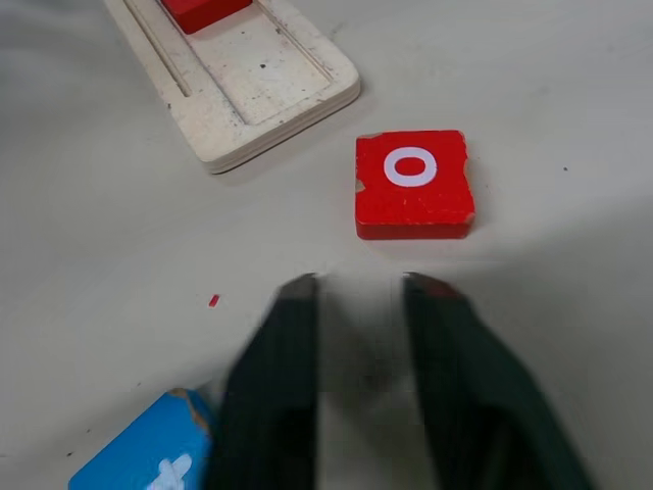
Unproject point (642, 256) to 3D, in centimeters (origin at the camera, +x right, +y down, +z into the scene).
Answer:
(7.7, 0.3, 9.5)

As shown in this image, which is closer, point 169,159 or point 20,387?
point 20,387

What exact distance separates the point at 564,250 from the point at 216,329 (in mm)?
89

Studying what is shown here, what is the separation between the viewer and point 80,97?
0.15 metres

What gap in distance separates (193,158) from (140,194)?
0.066 ft

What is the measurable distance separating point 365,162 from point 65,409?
3.97 inches

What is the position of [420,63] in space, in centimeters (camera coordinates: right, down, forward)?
(3.3, -6.1, 13.4)

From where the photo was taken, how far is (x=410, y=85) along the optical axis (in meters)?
0.13

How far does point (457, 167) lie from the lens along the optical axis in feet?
0.35

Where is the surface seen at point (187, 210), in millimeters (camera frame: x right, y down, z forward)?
(-41, -10, 122)

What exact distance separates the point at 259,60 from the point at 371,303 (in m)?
0.10

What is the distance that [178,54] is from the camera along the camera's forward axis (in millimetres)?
149

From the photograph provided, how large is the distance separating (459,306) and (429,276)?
0.02m

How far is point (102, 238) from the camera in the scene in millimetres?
121

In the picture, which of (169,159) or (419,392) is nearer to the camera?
(419,392)

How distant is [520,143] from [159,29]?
141 mm

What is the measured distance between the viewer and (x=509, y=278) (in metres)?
0.10

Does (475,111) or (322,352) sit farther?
(475,111)

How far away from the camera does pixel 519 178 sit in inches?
4.27

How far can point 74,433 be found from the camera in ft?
0.32

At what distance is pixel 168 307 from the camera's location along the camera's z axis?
108 millimetres
